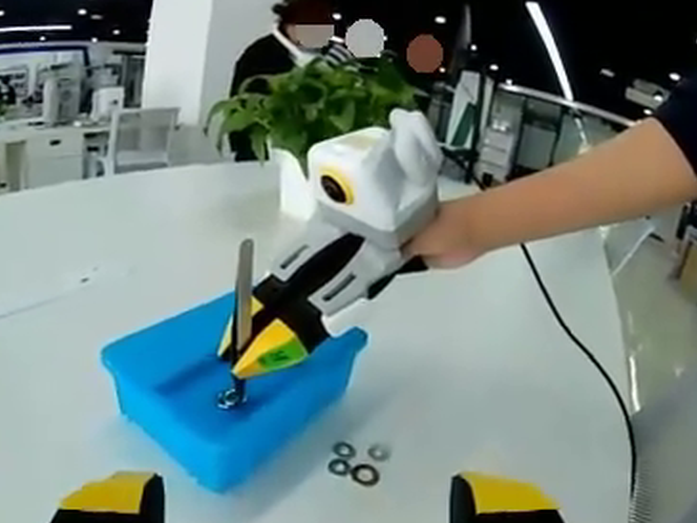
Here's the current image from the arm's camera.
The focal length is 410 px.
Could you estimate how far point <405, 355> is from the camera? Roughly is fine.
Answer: Around 15 in.
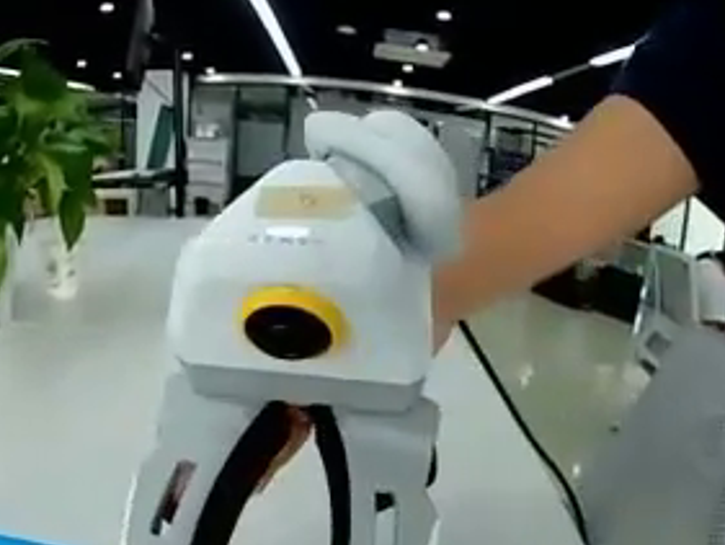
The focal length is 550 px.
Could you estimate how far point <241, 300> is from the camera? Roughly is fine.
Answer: Around 5 in.
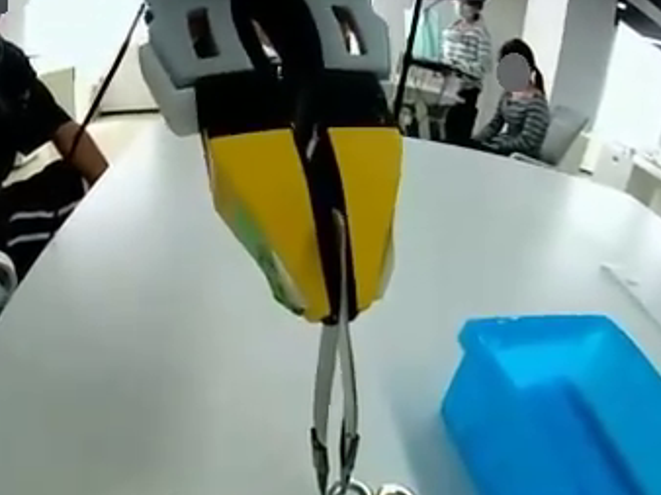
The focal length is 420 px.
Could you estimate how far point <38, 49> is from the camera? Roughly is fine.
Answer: Around 124 in.
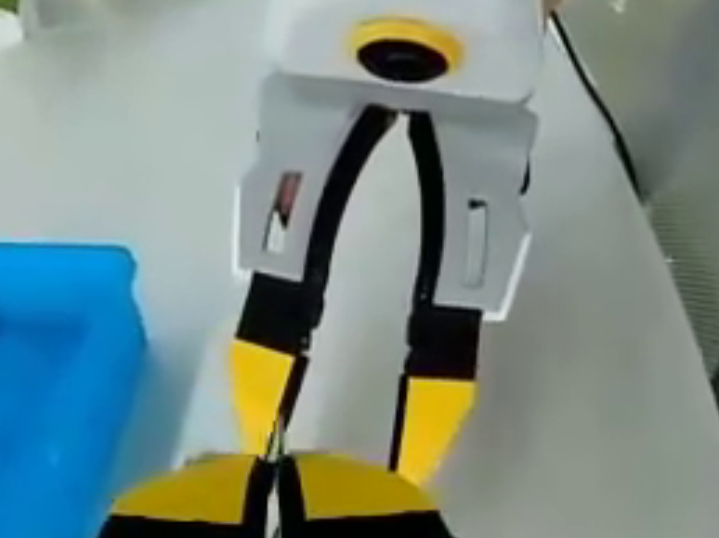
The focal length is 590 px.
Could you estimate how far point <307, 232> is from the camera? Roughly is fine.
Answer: Around 7 in.
